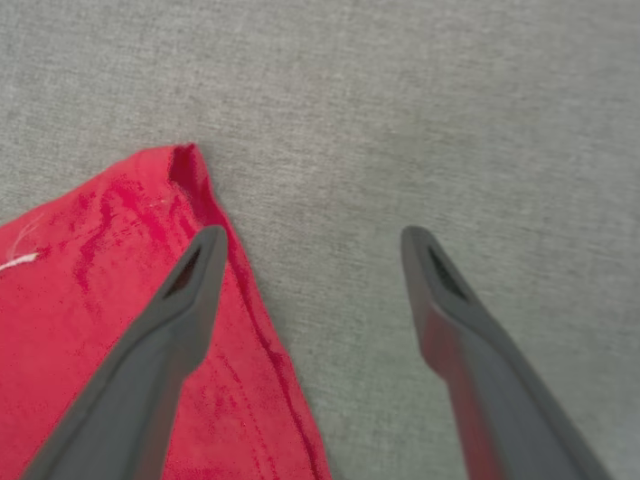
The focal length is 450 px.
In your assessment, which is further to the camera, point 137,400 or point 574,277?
point 574,277

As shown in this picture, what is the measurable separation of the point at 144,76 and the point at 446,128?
108 mm

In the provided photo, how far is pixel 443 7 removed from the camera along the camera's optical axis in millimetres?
151

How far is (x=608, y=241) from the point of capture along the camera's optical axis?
14.9 cm

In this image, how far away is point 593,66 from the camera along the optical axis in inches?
5.89

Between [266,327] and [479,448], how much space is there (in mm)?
92

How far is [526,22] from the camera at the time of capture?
15.0cm

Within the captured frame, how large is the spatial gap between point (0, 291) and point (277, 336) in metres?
0.098

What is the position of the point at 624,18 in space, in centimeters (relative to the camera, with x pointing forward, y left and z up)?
(15.0, -10.6, 7.7)

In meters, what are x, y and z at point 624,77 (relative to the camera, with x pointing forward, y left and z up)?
(0.149, -0.104, 0.056)

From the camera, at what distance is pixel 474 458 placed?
0.070 metres

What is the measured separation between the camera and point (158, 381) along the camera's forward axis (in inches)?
2.79

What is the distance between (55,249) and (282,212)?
0.078 m

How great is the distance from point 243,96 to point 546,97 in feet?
0.341

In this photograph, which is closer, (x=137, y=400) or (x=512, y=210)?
(x=137, y=400)

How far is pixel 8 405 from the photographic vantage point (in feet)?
0.503

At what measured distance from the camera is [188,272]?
0.295ft

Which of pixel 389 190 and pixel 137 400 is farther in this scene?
pixel 389 190

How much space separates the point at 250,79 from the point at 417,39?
6.0cm

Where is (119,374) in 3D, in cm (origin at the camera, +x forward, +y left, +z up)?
(6.9, 3.1, -2.1)

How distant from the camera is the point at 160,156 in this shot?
0.481 feet
